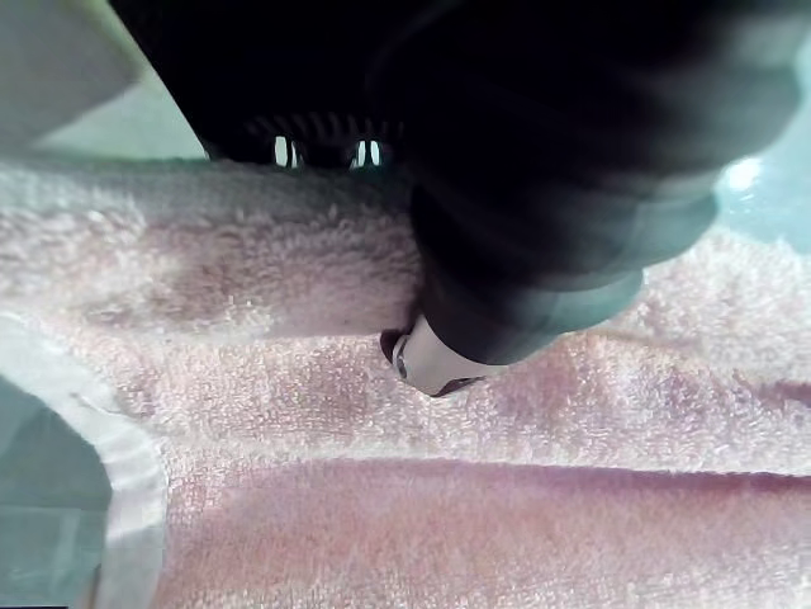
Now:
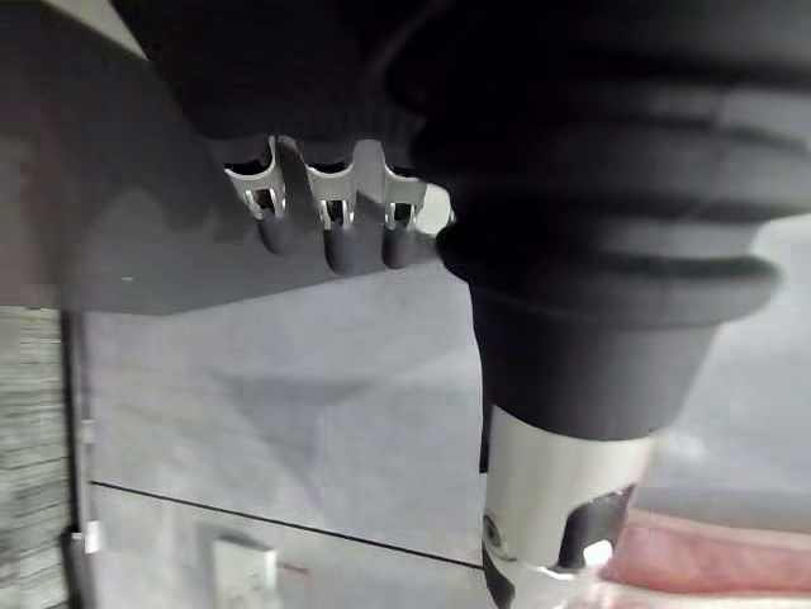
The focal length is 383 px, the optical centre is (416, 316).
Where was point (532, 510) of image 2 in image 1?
moved
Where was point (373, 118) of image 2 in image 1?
on the gripper
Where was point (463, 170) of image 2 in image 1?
on the gripper
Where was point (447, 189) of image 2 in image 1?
on the gripper
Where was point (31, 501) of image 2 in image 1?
out of view
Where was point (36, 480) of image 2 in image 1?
out of view
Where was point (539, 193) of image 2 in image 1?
on the gripper
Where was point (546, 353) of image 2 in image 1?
on the gripper
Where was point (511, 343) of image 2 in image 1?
on the gripper
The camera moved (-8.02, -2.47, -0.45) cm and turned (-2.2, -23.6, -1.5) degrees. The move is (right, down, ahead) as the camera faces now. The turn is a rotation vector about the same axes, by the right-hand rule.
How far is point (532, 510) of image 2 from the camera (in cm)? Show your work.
In image 1: it moved, so can't triangulate
Depth by eye ≈ 8.0 cm
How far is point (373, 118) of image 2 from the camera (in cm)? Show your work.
In image 1: it moves with the camera, so can't triangulate
Depth by eye ≈ 7.2 cm
